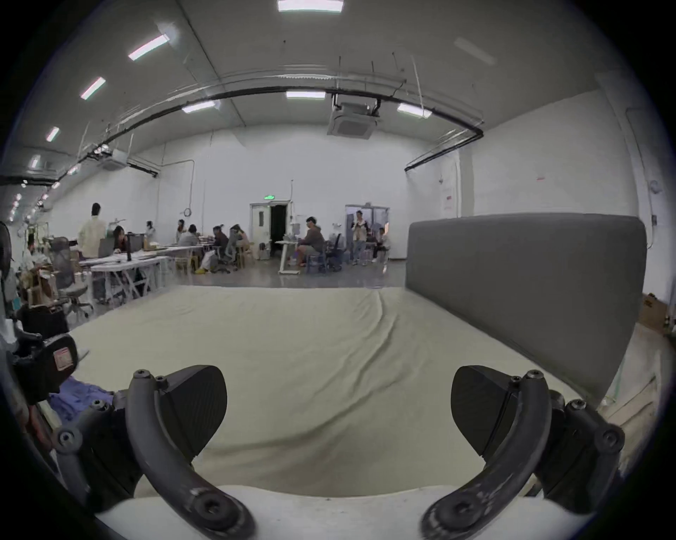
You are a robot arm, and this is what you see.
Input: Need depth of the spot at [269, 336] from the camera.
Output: 0.71m
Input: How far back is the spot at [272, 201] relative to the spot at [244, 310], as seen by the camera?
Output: 5.64m
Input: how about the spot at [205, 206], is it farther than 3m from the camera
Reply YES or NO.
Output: YES
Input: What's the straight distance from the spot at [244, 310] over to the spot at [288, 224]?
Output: 6.27m
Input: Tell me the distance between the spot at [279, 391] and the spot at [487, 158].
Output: 8.67m
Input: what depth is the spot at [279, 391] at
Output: 0.43m
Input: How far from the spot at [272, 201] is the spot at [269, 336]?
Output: 6.79m
